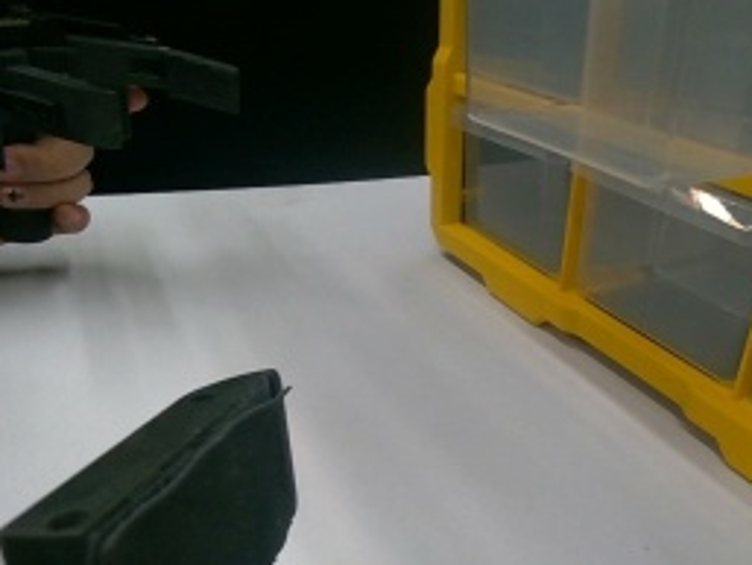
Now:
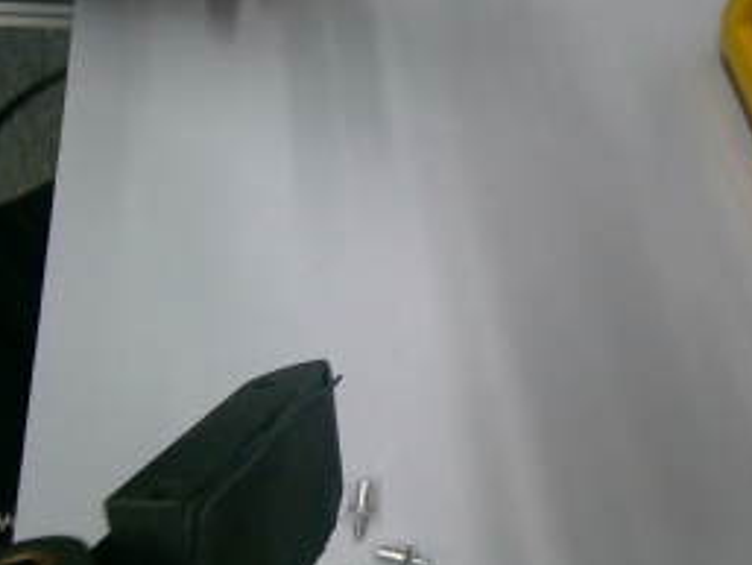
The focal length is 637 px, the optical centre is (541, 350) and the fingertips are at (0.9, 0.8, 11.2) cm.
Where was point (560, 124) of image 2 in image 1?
[324, 303]
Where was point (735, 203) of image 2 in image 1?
[479, 315]
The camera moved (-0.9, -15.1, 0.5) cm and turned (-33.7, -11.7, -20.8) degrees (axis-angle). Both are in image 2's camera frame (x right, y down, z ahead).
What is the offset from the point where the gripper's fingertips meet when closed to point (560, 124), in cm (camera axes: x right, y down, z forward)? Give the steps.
Match in image 1: (324, 303)
Lens distortion: small
Without the rotation = (324, 303) rotated by (33.7, 11.7, 20.8) degrees = (539, -201)
Parallax in y = -201 - 124 = -325 px
Pixels from centre = -201 - 350 = -551 px
Depth = (focal length · move down - pixels from centre · move ahead) / parallax = (637 · (-15.1) - (-551) · 0.5) / (-325) = (-9618.7 - (-275.5)) / (-325) = -9343.2 / (-325) = 28.7 cm
Right of the camera = (x - centre x) · depth / focal length = (560 - 541) · 28.7 / 637 = 0.9 cm
Down from the camera = (y - centre y) · depth / focal length = (124 - 350) · 28.7 / 637 = -10.2 cm
Offset = (right, down, depth) - fingertips = (0.9, -10.2, 28.7) - (0.9, 0.8, 11.2) = (0.0, -11.0, 17.5) cm
If I closed now, would that point be between the fingertips? no
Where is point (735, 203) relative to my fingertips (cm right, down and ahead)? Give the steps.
Match in image 1: (479, 315)
Lens distortion: small
Without the rotation = (479, 315) rotated by (33.7, 11.7, 20.8) degrees = (714, -120)
Parallax in y = -120 - 203 = -323 px
Pixels from centre = -120 - 350 = -470 px
Depth = (focal length · move down - pixels from centre · move ahead) / parallax = (637 · (-15.1) - (-470) · 0.5) / (-323) = (-9618.7 - (-235)) / (-323) = -9383.7 / (-323) = 29.1 cm
Right of the camera = (x - centre x) · depth / focal length = (735 - 541) · 29.1 / 637 = 8.9 cm
Down from the camera = (y - centre y) · depth / focal length = (203 - 350) · 29.1 / 637 = -6.7 cm
Offset = (right, down, depth) - fingertips = (8.9, -6.7, 29.1) - (0.9, 0.8, 11.2) = (8.0, -7.5, 17.9) cm
If I closed now, would that point be between the fingertips? no
